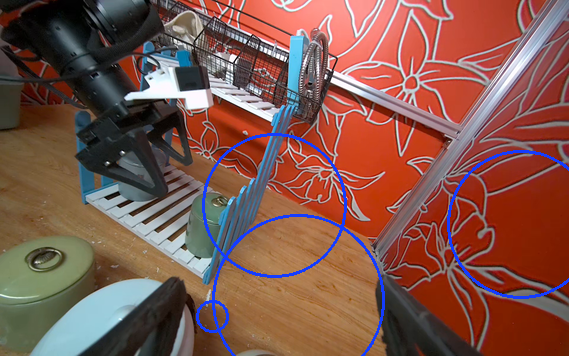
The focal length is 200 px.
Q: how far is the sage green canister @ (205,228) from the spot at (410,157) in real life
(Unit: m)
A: 0.598 m
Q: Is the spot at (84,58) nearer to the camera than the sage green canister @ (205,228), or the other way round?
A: the spot at (84,58)
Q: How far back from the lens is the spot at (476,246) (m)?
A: 0.401 m
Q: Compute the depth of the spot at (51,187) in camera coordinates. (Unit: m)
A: 0.389 m
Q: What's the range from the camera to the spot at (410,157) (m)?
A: 0.599 m
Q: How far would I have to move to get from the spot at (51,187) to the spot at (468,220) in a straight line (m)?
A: 0.869 m
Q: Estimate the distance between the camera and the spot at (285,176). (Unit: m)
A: 0.713 m
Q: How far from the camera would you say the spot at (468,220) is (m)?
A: 0.438 m
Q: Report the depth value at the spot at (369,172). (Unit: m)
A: 0.641 m
